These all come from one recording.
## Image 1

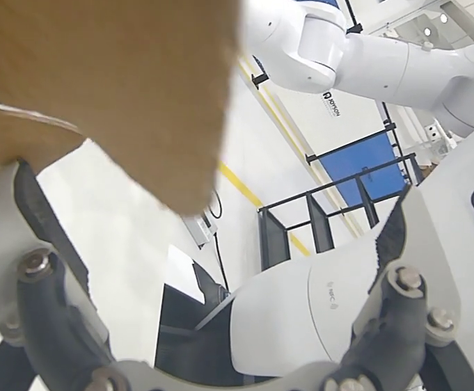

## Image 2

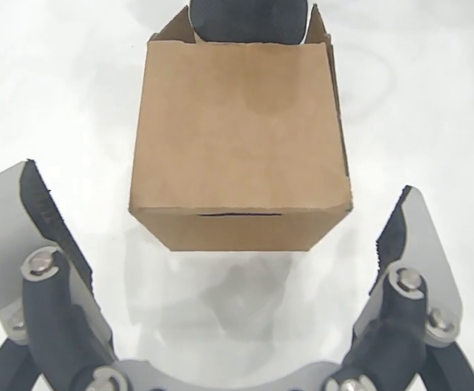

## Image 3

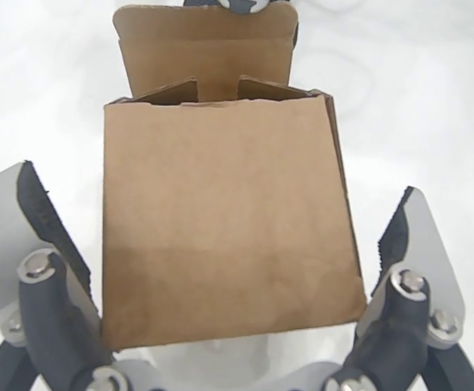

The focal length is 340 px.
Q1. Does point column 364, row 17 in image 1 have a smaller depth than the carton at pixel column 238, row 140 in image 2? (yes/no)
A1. No.

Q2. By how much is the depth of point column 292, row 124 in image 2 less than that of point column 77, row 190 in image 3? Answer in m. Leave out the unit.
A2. 0.066

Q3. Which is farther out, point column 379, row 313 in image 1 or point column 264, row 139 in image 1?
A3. point column 264, row 139 in image 1

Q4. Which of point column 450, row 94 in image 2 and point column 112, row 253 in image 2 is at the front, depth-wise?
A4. point column 112, row 253 in image 2

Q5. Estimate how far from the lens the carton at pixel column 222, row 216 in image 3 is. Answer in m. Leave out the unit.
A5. 0.111

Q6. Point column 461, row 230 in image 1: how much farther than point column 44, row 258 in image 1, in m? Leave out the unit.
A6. 0.271

